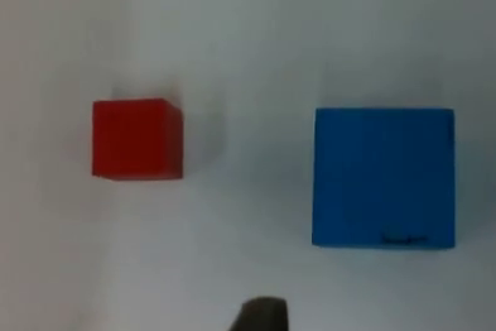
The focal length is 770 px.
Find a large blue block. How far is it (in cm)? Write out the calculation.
Pixel: (384, 178)
Opposite edges: (313, 178), (454, 178)
Size in the image = 454 - 313 = 141 px
Real size ~ 4.9 cm
Distance = focal length * real size / size in the image = 770 * 4.9 / 141 = 26.8 cm
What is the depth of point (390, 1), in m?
0.332
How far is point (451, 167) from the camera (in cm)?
26.7
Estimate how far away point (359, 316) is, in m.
0.310
